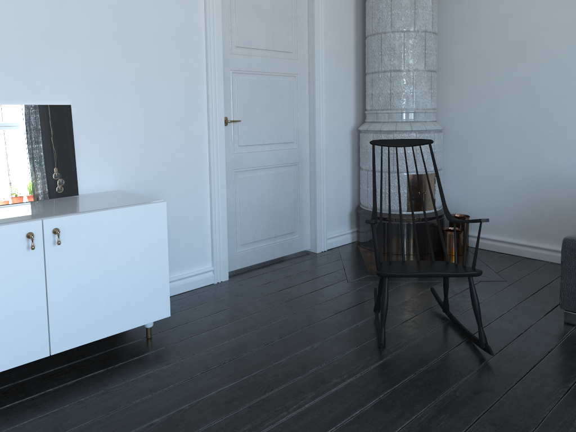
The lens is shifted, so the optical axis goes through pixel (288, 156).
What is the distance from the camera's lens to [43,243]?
84.6 inches

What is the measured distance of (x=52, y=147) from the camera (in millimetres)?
2658

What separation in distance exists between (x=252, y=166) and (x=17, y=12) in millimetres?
1830

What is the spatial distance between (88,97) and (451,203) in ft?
10.3

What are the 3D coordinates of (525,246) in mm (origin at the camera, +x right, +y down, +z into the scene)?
(1894, 712, 3958)

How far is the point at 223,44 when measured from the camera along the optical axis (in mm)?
3491

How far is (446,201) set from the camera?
4440 mm

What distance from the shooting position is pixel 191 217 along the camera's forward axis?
332cm

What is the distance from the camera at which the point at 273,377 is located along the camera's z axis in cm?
221

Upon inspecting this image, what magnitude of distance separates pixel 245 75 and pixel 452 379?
2.40m

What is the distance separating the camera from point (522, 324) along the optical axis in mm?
2721

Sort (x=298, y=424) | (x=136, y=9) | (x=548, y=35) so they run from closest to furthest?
1. (x=298, y=424)
2. (x=136, y=9)
3. (x=548, y=35)

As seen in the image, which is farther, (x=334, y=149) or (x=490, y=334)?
(x=334, y=149)

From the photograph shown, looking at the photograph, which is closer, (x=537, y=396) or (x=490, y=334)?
(x=537, y=396)

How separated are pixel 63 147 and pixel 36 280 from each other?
0.83 meters

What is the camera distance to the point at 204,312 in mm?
2951

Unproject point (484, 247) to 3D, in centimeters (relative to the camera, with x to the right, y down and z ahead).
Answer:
(166, 77, 420)

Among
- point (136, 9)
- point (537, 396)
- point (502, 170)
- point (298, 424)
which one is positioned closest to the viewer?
point (298, 424)

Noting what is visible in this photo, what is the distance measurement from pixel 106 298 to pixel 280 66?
7.24 ft

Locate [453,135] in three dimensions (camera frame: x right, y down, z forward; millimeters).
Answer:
(1451, -186, 4355)

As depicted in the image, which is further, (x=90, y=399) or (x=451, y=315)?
(x=451, y=315)

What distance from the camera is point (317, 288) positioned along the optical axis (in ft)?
10.9

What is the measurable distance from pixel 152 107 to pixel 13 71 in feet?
2.60
